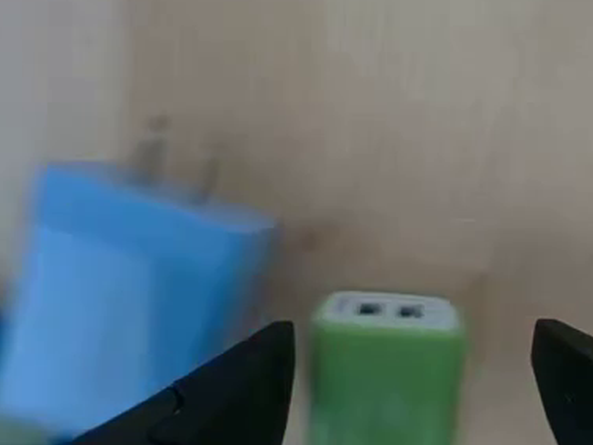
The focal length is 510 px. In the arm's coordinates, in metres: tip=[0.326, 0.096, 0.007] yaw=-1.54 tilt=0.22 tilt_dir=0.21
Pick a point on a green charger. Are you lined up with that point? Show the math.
Green charger: at (383, 400)
Going straight down, the gripper lands at: (422, 343)
Gap right in the image: about -0.008 m
Gap up in the image: about -0.008 m
Image right, in the arm's axes = (cos(yaw), sin(yaw)) = (cos(-1.54), sin(-1.54)) = (0.031, -1.000)
Image up, in the arm's axes = (-sin(yaw), cos(yaw)) = (1.000, 0.031)
Move = gap right * image right + gap up * image up = -0.008 * (0.031, -1.000) + (-0.008) * (1.000, 0.031) = (-0.008, 0.008) m
Goal = tip + move = (0.326, 0.096) + (-0.008, 0.008) = (0.318, 0.104) m
Length of the move = sqrt((-0.008)^2 + 0.008^2) = 0.011 m
Lined up (within 0.02 m)? 0.011 < 0.02, so yes
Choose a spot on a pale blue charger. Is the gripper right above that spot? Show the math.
Pale blue charger: at (115, 316)
Going straight down, the gripper lands at: (422, 343)
Gap right in the image: about -0.063 m
Gap up in the image: about 0.007 m
Image right, in the arm's axes = (cos(yaw), sin(yaw)) = (cos(-1.54), sin(-1.54)) = (0.031, -1.000)
Image up, in the arm's axes = (-sin(yaw), cos(yaw)) = (1.000, 0.031)
Move = gap right * image right + gap up * image up = -0.063 * (0.031, -1.000) + 0.007 * (1.000, 0.031) = (0.005, 0.063) m
Goal = tip + move = (0.326, 0.096) + (0.005, 0.063) = (0.331, 0.159) m
Length of the move = sqrt(0.005^2 + 0.063^2) = 0.063 m
Lined up (within 0.02 m)? 0.063 >= 0.02, so no
